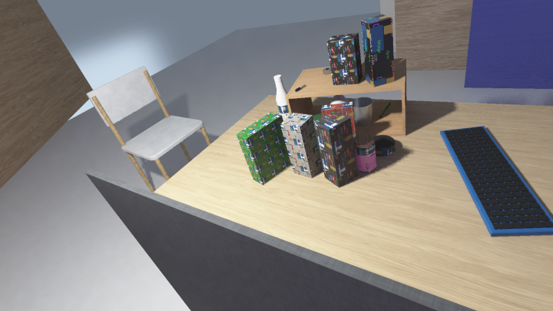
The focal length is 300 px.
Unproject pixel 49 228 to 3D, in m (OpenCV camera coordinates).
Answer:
(-1.716, 0.547, 2.298)

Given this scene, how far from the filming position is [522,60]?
214.5 centimetres

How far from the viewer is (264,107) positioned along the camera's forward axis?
1.56m

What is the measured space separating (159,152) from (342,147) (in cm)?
131.0

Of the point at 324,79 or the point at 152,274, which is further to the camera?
the point at 152,274

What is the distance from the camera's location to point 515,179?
780 millimetres

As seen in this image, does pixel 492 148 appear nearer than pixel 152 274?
Yes

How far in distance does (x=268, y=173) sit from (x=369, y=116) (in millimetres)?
442

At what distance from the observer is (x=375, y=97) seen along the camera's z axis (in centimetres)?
269.4

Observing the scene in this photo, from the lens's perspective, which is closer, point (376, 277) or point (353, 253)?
point (376, 277)

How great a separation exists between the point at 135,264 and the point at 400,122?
63.86 inches

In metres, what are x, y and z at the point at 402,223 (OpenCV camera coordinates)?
(0.321, 0.174, 0.776)

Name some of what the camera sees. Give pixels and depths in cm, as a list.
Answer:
- jar (365, 153): 91.5 cm
- cup (364, 112): 112.3 cm
- box (345, 59): 103.4 cm

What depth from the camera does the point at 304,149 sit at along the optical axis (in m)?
0.94

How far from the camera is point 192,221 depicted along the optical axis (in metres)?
0.70

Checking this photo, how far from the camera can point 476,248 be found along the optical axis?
0.68 m

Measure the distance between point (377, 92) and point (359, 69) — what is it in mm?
1815

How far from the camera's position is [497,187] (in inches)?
30.38
